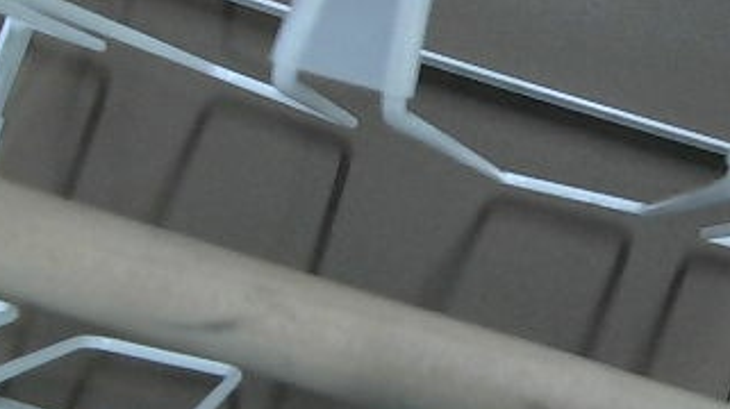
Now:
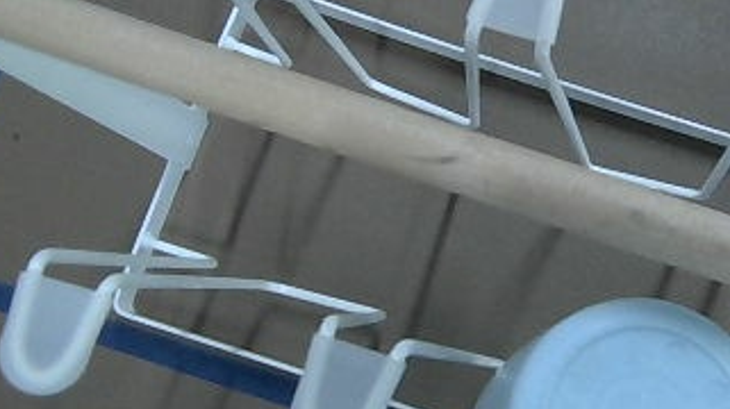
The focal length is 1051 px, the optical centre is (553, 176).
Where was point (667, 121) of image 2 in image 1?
[600, 113]
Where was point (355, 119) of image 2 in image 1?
[65, 259]
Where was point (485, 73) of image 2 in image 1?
hidden
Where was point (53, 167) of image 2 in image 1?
out of view
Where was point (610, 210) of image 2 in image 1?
[494, 401]
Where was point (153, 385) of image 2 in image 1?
out of view
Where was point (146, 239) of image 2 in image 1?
out of view
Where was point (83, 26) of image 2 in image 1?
out of view
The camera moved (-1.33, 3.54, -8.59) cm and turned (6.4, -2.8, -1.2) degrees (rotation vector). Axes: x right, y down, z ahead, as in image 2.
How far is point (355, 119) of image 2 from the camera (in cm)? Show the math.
Same point in image 1: (65, 259)
Lens distortion: small
Corrected for the turn = (65, 259) rotated by (-6.4, 2.8, 1.2) degrees = (117, 366)
Shift in y = 366 − 119 = 247 px
Pixels from centre = 366 − 176 = 190 px
Depth = (focal length × move down − pixels from centre × move ahead) ÷ shift = (1051 × 3.54 − 190 × (-8.59)) ÷ 247 = (3720.54 − (-1632.1)) ÷ 247 = 5352.64 ÷ 247 = 21.7 cm
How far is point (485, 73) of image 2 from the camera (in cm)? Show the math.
Same point in image 1: hidden, so can't triangulate
Depth by eye ≈ 39.8 cm
